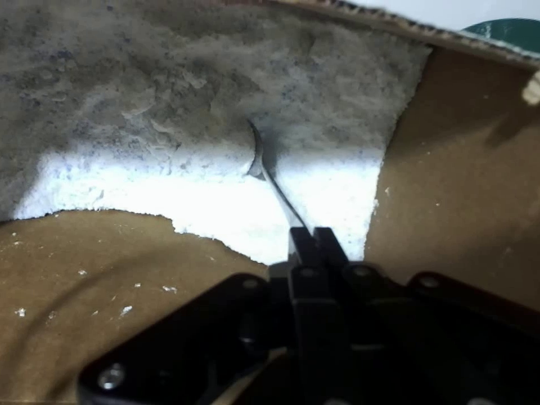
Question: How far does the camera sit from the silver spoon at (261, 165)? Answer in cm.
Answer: 28.8

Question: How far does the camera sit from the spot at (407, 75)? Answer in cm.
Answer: 22.7

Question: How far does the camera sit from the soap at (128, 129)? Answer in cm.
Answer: 27.5

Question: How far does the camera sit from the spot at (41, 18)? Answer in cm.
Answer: 22.8

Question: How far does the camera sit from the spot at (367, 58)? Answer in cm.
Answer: 22.9

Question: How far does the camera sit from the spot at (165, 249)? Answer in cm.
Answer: 27.2

